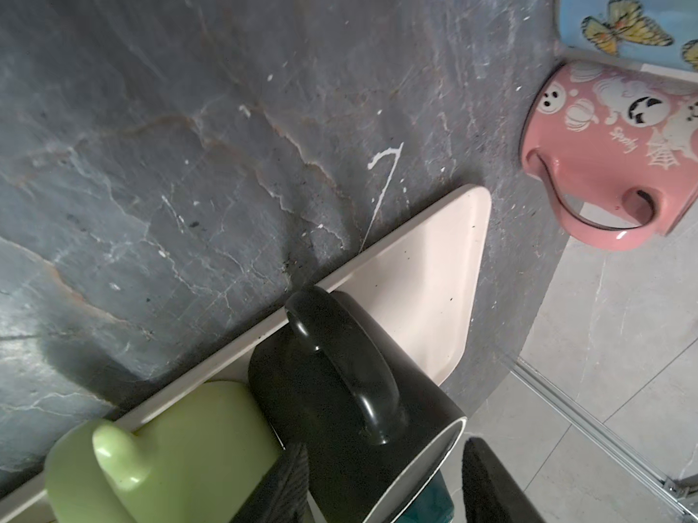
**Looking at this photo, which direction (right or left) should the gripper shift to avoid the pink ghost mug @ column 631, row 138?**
left

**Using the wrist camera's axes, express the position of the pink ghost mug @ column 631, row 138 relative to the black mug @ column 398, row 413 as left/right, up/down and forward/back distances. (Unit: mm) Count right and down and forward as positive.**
+150, -132, +76

